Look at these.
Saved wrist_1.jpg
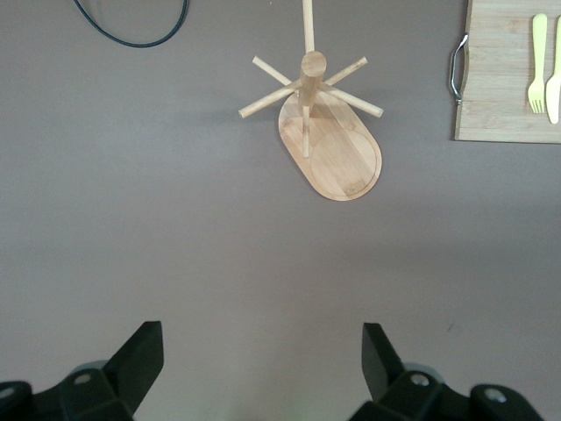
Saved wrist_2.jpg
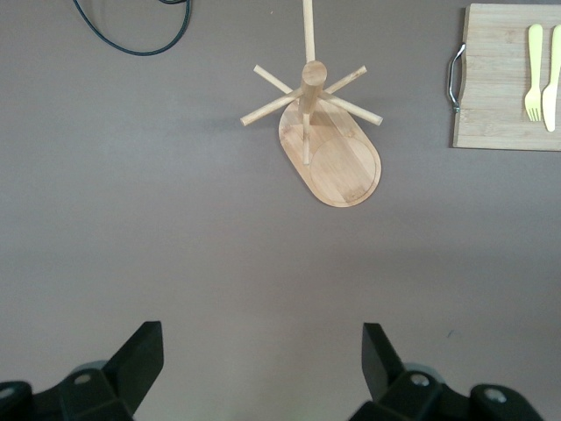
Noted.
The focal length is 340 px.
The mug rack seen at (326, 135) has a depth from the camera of 24.1 inches.
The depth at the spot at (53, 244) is 25.9 inches.
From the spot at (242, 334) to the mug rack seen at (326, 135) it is 16.4 inches.
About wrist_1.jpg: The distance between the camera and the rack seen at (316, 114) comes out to 23.7 inches.
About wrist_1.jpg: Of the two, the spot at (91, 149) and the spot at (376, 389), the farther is the spot at (91, 149).
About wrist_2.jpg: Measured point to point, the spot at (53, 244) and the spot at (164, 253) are 8.7 inches apart.
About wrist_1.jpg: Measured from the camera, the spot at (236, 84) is 23.9 inches away.
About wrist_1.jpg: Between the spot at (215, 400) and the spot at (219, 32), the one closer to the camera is the spot at (219, 32).
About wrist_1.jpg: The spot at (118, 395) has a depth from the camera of 4.5 inches.
